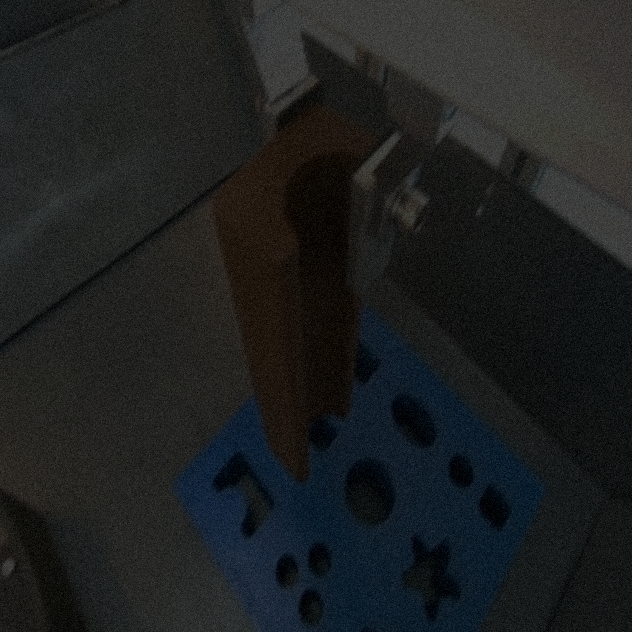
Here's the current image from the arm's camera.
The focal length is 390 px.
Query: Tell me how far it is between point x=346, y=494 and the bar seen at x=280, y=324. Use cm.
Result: Around 28.6 cm
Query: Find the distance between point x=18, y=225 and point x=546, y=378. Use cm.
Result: Around 60.5 cm
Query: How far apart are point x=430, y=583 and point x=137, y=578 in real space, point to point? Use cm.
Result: Around 26.2 cm
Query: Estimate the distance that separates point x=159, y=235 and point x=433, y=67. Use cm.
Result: Around 50.6 cm
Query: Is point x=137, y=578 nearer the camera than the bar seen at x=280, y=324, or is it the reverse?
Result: The bar seen at x=280, y=324
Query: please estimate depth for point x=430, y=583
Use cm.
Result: Around 33.8 cm
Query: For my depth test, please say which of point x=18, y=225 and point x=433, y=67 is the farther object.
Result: Point x=18, y=225
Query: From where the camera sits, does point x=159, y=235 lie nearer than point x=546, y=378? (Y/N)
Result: N
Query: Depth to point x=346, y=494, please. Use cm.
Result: Around 37.1 cm
